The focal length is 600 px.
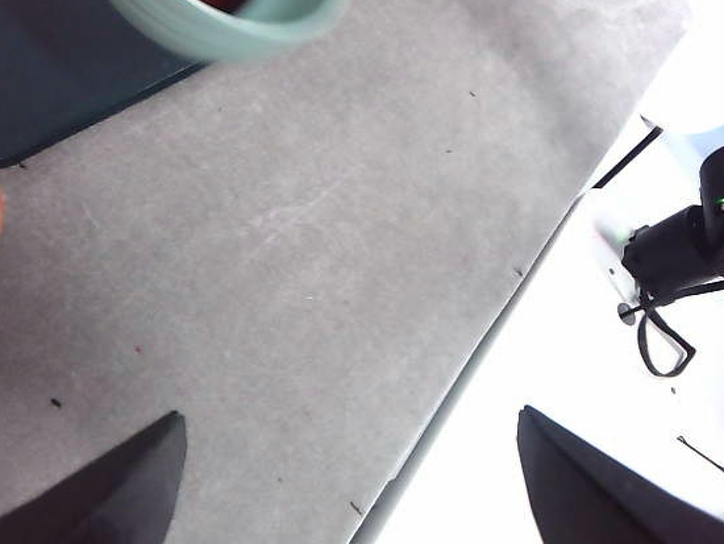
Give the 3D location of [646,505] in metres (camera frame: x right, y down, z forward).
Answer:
(0.039, 0.032, 0.082)

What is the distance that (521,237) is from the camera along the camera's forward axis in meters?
0.47

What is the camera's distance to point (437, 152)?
1.512 ft

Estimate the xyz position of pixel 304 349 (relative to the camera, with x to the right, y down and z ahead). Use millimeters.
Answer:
(-33, 45, 342)

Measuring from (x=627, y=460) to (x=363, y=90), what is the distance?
33.1cm

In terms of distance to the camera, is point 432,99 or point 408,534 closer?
point 408,534

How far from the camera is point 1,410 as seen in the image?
25.8cm

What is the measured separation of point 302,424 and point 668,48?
67.4 centimetres

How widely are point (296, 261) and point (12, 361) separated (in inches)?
6.20

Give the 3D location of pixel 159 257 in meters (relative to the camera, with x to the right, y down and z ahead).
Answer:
(-0.108, -0.008, 0.320)

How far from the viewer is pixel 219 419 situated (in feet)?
0.99

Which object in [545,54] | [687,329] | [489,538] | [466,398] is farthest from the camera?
[545,54]

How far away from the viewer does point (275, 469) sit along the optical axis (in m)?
0.31

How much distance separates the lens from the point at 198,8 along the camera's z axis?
0.806 ft

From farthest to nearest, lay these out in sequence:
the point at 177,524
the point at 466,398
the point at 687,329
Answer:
the point at 687,329, the point at 466,398, the point at 177,524

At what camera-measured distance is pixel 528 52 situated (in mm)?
577

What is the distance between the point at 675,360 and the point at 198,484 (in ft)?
1.33

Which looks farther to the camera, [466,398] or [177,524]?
[466,398]

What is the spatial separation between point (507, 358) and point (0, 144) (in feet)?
1.08

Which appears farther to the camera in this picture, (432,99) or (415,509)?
(432,99)

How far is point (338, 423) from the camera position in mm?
335

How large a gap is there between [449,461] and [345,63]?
0.952 ft

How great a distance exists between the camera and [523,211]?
0.48 meters
